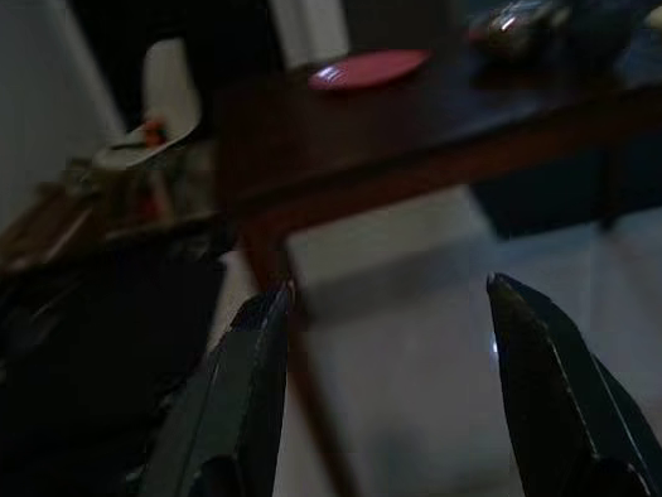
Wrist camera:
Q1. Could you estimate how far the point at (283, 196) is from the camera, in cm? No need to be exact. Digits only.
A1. 57

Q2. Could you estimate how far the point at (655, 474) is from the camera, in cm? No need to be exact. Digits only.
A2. 6

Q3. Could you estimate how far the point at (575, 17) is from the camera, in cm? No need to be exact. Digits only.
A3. 67

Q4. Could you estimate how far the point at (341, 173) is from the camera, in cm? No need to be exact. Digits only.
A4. 57

